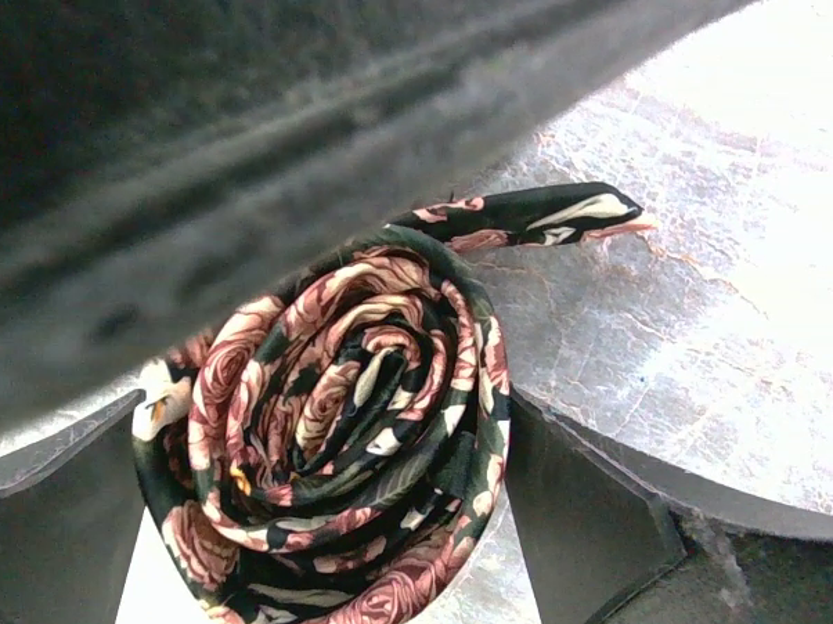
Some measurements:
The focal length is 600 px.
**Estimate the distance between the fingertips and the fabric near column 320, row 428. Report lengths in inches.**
1.1 inches, roughly.

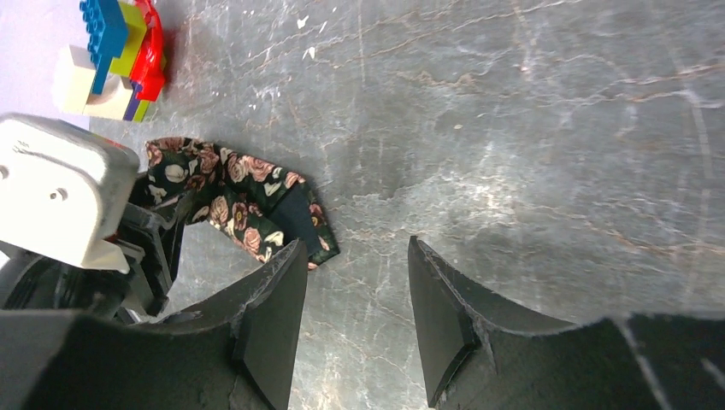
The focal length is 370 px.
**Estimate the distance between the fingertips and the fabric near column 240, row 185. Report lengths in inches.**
7.0 inches, roughly.

